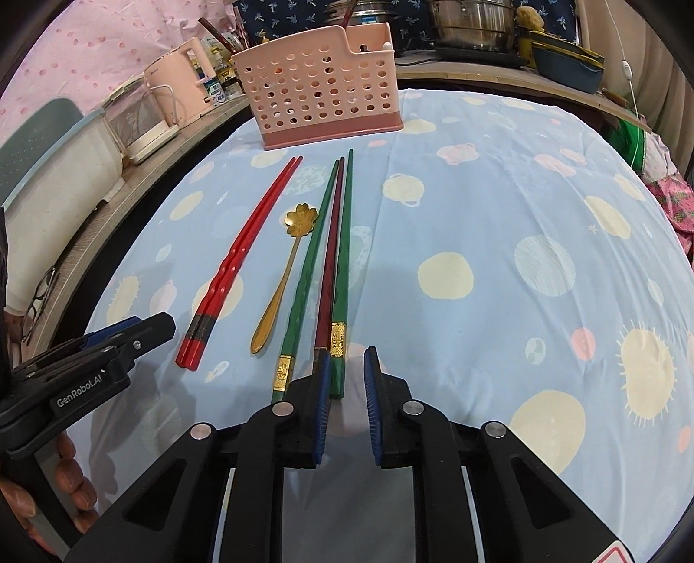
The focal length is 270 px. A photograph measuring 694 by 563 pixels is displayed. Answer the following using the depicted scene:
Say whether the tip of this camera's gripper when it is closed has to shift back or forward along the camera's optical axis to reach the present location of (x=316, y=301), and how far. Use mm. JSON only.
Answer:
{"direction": "forward", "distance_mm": 30}

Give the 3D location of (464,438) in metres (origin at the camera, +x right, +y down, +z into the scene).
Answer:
(0.034, 0.043, 0.065)

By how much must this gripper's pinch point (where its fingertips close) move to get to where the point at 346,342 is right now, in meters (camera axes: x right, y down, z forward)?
(-0.002, -0.010, 0.011)

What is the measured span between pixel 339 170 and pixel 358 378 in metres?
0.19

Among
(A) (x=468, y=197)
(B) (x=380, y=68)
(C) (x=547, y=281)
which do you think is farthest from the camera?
(B) (x=380, y=68)

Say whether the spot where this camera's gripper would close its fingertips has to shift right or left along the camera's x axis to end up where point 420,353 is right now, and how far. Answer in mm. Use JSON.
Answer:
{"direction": "right", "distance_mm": 35}

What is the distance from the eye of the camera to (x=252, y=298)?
17.2 centimetres

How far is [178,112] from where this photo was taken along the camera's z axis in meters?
0.48

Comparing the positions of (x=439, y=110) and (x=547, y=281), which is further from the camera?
(x=439, y=110)

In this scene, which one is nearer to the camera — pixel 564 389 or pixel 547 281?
pixel 564 389

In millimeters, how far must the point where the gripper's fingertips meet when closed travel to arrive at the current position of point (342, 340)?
14

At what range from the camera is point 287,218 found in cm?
20.3

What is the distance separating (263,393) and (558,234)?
21.9 cm

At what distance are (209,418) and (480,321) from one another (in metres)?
0.16

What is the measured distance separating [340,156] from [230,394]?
0.24 m

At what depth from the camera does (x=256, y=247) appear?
7.87 inches

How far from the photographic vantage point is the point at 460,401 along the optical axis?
0.362 ft

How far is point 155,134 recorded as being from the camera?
1.454ft

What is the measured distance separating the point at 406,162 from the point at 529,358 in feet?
0.64

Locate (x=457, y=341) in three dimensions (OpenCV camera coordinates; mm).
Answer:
(55, 26, 127)

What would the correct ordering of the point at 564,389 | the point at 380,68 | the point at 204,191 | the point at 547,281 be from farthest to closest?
the point at 204,191 > the point at 380,68 > the point at 547,281 > the point at 564,389

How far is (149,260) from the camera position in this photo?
0.23 metres

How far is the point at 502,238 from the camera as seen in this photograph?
0.15 meters

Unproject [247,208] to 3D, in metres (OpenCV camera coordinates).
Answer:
(-0.096, -0.079, 0.235)

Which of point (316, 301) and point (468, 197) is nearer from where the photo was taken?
point (316, 301)

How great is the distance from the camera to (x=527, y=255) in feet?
0.47

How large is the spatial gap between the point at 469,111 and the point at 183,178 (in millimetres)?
449
